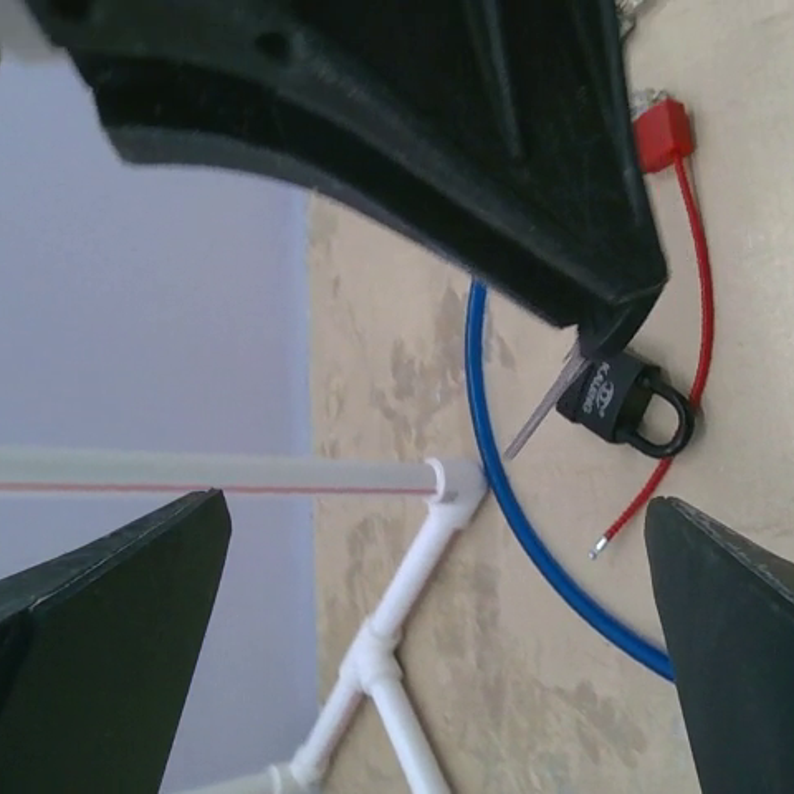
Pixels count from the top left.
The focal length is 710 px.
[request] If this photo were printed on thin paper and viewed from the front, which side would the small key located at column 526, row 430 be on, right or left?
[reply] right
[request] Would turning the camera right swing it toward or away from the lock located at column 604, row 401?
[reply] toward
